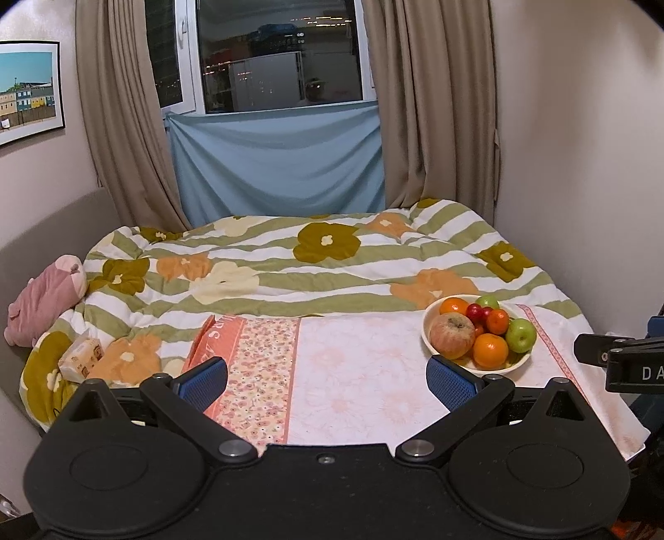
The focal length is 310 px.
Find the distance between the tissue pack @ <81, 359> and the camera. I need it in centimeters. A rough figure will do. 64
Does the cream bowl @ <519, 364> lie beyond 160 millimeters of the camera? Yes.
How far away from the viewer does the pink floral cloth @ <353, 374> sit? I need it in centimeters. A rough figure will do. 46
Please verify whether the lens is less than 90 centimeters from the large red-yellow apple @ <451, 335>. Yes.
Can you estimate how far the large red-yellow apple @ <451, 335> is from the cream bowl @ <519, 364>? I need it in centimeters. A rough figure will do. 12
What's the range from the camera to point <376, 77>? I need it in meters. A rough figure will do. 1.19
